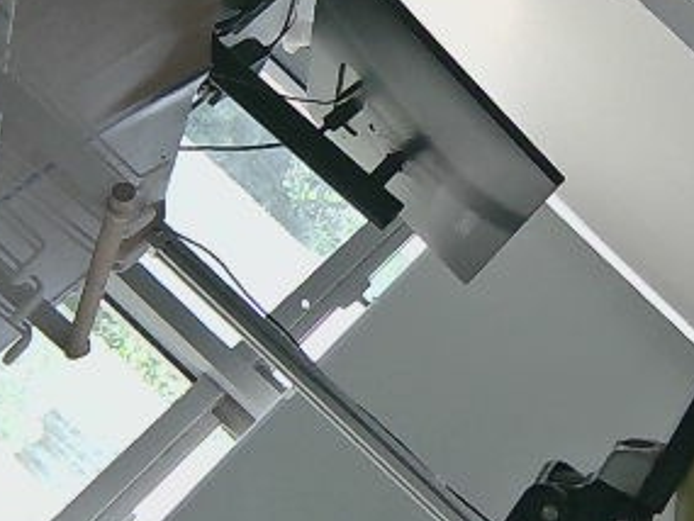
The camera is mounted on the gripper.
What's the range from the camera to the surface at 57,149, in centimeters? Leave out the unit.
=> 68.2
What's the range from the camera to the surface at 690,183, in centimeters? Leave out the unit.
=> 256.1
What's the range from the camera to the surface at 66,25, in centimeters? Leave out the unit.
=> 87.1
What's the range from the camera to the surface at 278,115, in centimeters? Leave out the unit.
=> 129.3
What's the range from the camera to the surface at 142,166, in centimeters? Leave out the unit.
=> 125.6
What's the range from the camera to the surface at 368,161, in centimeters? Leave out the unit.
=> 140.8
